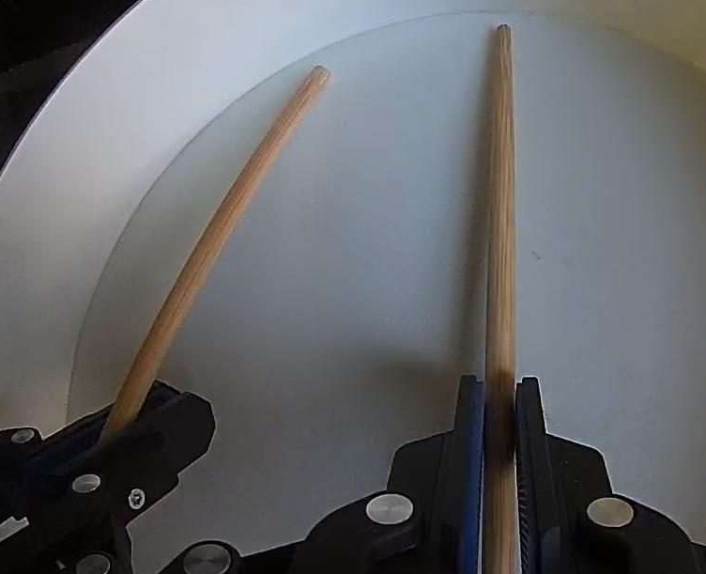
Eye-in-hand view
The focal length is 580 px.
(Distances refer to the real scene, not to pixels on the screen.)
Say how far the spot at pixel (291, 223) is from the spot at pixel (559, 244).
3.3 inches.
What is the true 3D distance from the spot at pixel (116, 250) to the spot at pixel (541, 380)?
6.6 inches.
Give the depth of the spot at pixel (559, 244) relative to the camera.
5.5 inches.
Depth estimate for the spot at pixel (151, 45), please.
7.3 inches.
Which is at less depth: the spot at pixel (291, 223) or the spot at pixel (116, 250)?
The spot at pixel (291, 223).
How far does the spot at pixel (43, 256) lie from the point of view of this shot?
7.7 inches.
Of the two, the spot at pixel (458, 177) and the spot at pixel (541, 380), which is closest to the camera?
The spot at pixel (541, 380).
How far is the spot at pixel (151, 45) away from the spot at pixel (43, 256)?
3.3 inches.
